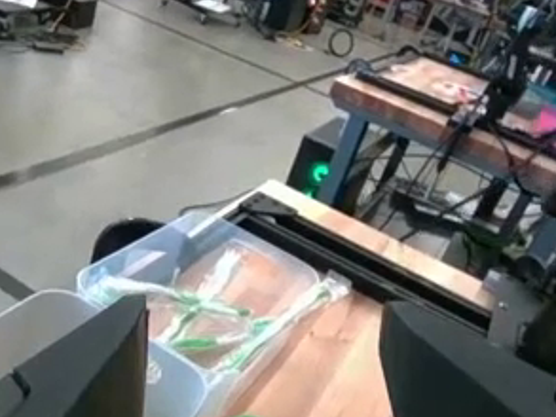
Q: is the camera less than 2000 mm away from the spot at pixel (555, 256)
True or false?
A: True
Q: Estimate how far from the lens the spot at pixel (424, 321) is. Use mm. Number only.
A: 97
Q: The spot at pixel (490, 230) and the spot at pixel (498, 287): which of them is farther from the lens?
A: spot at pixel (490, 230)
